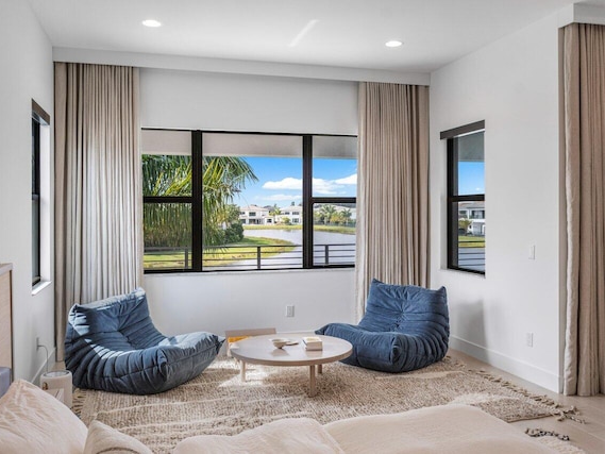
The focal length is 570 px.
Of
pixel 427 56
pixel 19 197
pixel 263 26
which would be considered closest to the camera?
pixel 19 197

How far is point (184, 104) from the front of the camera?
220 inches

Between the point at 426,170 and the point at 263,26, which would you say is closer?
the point at 263,26

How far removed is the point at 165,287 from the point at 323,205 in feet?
6.09

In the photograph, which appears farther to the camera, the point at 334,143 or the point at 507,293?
the point at 334,143

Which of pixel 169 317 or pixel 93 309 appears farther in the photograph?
pixel 169 317

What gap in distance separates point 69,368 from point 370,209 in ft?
10.5

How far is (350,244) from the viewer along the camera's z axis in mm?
6212

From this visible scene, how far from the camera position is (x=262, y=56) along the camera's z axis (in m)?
5.37

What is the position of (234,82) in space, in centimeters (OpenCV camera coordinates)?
(-68, -145, 571)

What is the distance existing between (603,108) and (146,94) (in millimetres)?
3975

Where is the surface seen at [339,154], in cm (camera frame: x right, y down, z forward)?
(41, -79, 616)

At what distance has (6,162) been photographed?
336 centimetres

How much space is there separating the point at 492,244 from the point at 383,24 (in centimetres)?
208

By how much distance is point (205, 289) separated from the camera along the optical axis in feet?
18.6

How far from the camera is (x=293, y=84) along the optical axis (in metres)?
5.86

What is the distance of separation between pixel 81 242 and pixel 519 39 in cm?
420

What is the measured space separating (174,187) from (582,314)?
12.6 feet

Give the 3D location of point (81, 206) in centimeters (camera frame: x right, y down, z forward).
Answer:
(-203, -19, 524)

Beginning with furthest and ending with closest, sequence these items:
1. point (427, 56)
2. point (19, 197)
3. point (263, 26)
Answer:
point (427, 56)
point (263, 26)
point (19, 197)

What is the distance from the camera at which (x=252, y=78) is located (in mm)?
5752

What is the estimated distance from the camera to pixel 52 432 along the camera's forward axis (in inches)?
69.0

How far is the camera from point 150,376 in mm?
3948
